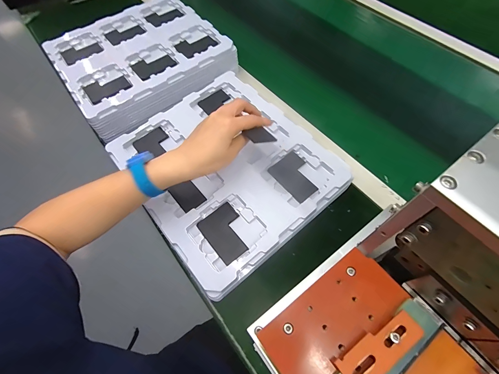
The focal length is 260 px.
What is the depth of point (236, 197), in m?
0.413
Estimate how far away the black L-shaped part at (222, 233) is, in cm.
37.1
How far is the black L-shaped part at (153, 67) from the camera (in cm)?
51.5
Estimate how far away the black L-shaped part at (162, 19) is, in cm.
59.1
